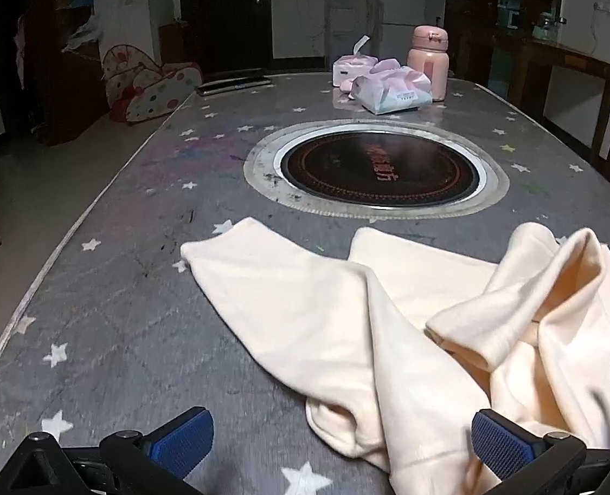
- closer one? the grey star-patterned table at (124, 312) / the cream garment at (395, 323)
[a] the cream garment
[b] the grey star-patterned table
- a
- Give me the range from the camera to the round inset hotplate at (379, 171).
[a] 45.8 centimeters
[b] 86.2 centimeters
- a
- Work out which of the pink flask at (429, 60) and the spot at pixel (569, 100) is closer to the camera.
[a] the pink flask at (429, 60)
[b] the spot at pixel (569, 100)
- a
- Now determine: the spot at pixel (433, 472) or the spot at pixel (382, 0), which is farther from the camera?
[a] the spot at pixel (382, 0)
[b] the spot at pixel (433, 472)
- a
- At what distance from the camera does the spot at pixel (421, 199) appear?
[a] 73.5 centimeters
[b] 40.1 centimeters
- b
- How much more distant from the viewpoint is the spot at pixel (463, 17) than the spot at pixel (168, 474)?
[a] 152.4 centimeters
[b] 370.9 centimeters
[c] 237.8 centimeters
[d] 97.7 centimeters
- b
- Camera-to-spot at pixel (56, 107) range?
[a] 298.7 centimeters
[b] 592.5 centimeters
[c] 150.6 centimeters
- a
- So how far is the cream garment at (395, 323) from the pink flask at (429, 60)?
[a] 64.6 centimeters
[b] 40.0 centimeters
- a
